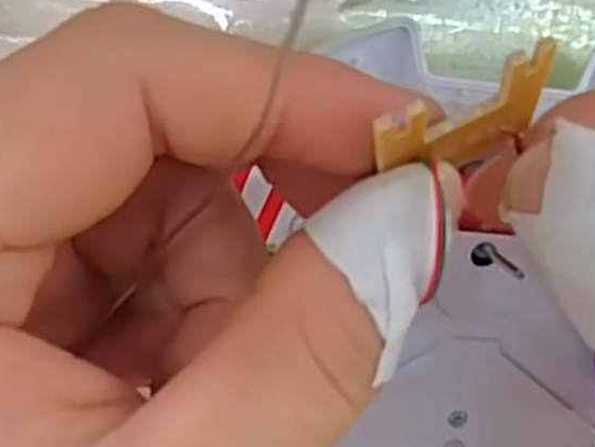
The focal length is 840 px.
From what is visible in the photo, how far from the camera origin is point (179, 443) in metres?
0.09

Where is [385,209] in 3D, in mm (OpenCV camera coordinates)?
(11, -2, 101)

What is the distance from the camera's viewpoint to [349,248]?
99 millimetres

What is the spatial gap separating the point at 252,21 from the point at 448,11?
4.5 centimetres

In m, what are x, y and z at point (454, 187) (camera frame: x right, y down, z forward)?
(0.020, -0.005, 0.106)

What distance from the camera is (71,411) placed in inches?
3.75

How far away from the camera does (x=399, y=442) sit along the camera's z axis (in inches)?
7.70

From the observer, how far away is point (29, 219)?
83 mm

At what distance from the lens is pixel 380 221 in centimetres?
10.0

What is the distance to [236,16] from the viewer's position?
185mm

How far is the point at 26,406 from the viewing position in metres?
0.09

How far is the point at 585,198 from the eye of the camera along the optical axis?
0.10m

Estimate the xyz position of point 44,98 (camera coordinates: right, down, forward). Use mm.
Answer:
(-24, -12, 83)
